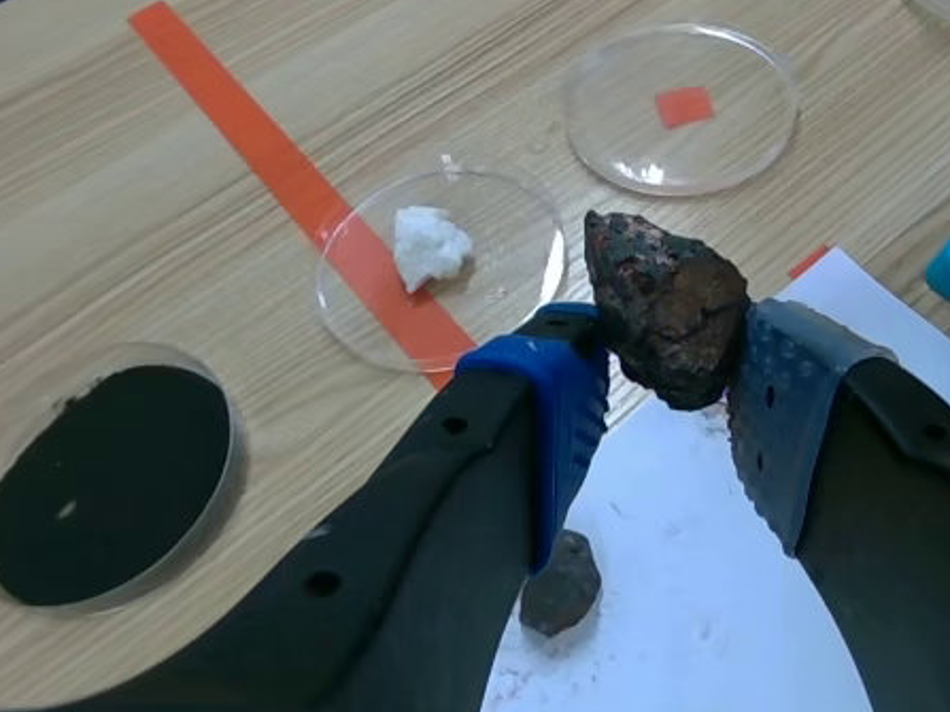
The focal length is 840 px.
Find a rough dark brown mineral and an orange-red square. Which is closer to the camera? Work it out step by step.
Rough dark brown mineral: pixel (555, 600), depth ~ 21.6 cm
Orange-red square: pixel (683, 107), depth ~ 33.2 cm
Compare the depths: 21.6 < 33.2
Closer to the camera: rough dark brown mineral
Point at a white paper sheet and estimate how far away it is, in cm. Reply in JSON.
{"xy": [702, 708], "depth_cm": 21.6}
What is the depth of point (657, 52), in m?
0.349
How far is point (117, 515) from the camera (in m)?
0.257
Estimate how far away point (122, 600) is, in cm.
24.6
